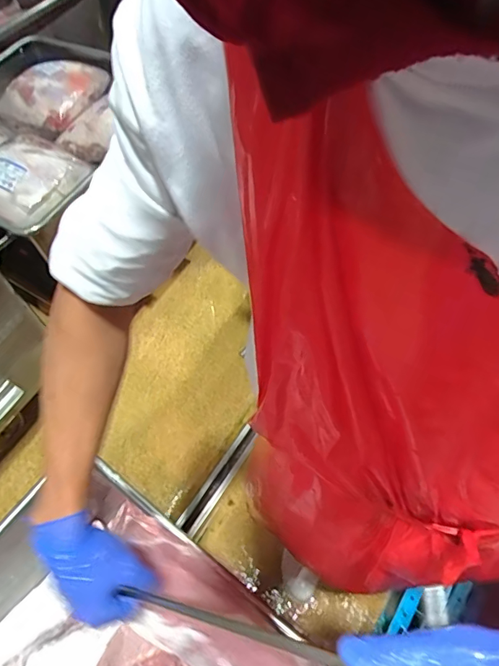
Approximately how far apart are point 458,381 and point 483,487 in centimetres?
11.2

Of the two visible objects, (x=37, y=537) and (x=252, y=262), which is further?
(x=37, y=537)

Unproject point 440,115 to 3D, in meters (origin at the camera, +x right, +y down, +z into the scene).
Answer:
(0.070, -0.080, 0.168)

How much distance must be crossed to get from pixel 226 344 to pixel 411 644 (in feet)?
4.550

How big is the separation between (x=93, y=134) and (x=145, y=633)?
1.163m

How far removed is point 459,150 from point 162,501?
1.371m

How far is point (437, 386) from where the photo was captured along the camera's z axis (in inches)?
10.26

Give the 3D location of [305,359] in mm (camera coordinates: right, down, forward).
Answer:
(36, 17, 292)

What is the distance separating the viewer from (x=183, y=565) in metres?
0.555

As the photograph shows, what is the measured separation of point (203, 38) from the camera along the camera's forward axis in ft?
0.729

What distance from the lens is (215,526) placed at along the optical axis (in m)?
1.308

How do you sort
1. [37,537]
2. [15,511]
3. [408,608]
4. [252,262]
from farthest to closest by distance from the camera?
[408,608] → [15,511] → [37,537] → [252,262]

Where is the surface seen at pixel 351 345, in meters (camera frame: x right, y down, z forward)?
(0.060, 0.007, 0.267)

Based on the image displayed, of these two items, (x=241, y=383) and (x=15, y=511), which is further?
(x=241, y=383)

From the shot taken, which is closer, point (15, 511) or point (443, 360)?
point (443, 360)

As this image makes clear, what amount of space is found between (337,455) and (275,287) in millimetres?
169

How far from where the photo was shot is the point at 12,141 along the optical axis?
45.24 inches

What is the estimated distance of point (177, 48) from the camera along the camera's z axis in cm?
22.7

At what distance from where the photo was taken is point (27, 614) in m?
0.872

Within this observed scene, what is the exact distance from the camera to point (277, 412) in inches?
14.39

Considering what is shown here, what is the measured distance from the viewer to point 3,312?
107.5 cm

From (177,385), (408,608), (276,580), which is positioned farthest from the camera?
(177,385)

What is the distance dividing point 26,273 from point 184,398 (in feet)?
2.061
